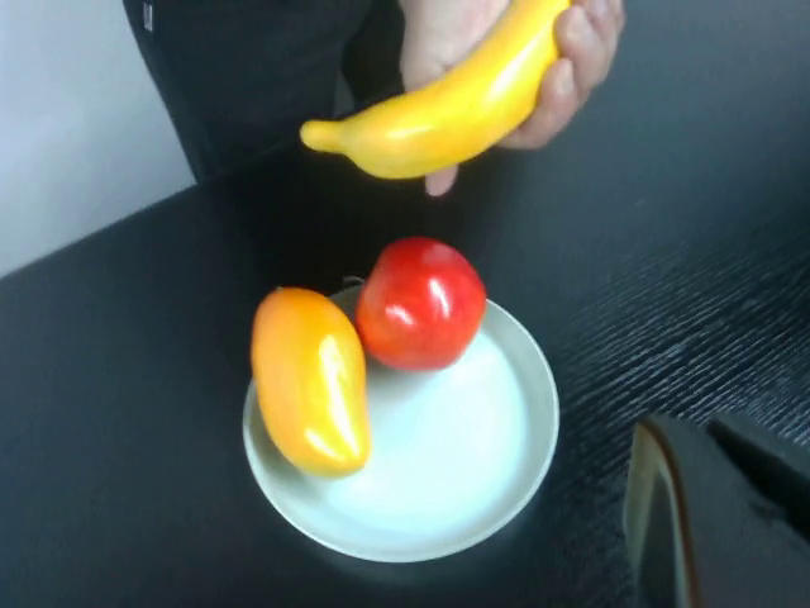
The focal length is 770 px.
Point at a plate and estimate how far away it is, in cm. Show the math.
Position in the image: (506, 470)
Edge pixels: (266, 496), (557, 398)
Span in pixels = √((557 − 266)² + (496 − 398)²) = 307 px
Real span ≈ 17.5 cm
Distance from the camera = focal length × real span ÷ span in pixels = 770 × 17.5 ÷ 307 = 43.9 cm
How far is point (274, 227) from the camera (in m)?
0.56
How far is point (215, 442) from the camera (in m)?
0.47
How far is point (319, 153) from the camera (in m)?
0.59
